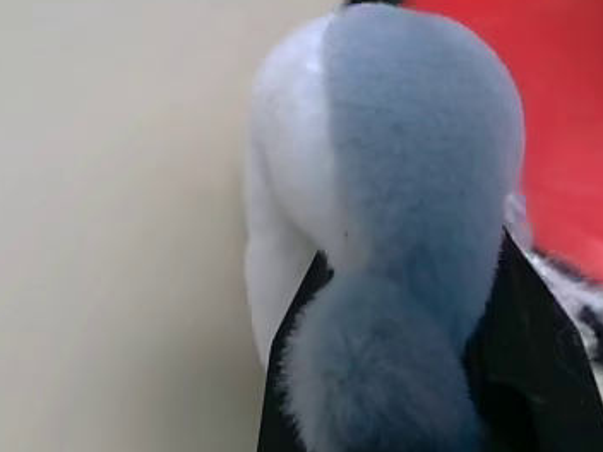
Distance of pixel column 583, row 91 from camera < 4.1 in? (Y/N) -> N.
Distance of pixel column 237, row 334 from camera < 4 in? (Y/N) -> N.
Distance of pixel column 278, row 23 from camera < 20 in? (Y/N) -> Y.
